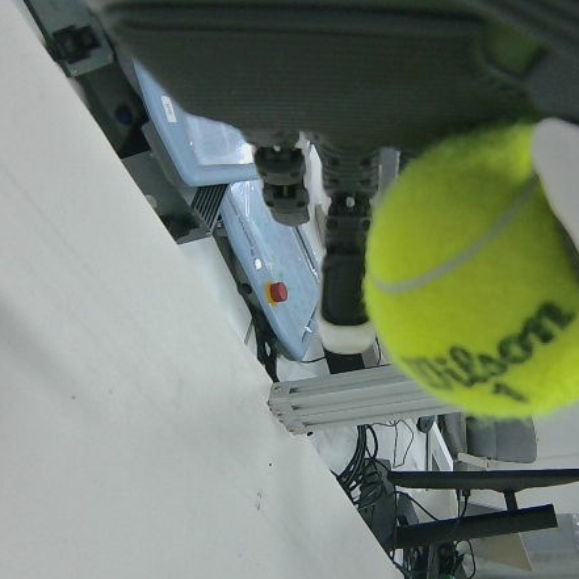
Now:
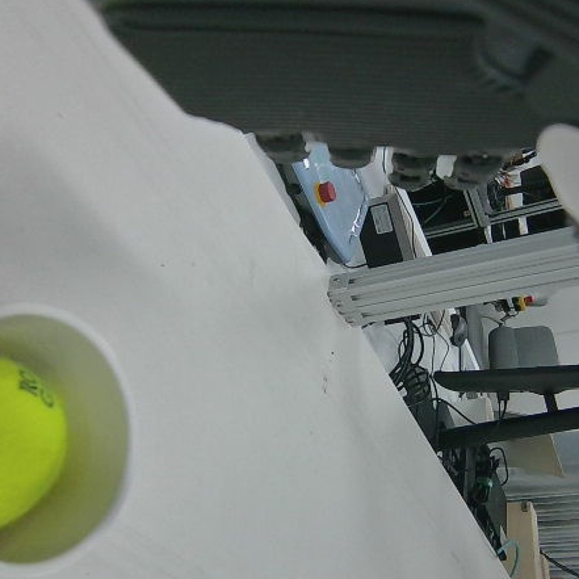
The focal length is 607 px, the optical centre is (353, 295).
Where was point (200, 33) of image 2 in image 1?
on the gripper
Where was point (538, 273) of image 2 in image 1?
hidden
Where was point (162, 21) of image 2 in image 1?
on the gripper
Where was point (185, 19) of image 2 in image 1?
on the gripper
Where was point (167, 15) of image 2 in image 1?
on the gripper
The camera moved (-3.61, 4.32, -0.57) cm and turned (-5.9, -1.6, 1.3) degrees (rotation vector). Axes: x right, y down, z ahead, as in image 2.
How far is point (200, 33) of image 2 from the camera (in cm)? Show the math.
Match in image 1: it moves with the camera, so can't triangulate
Depth ≈ 6.9 cm
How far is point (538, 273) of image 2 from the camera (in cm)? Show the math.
Match in image 1: hidden, so can't triangulate
Depth ≈ 56.5 cm
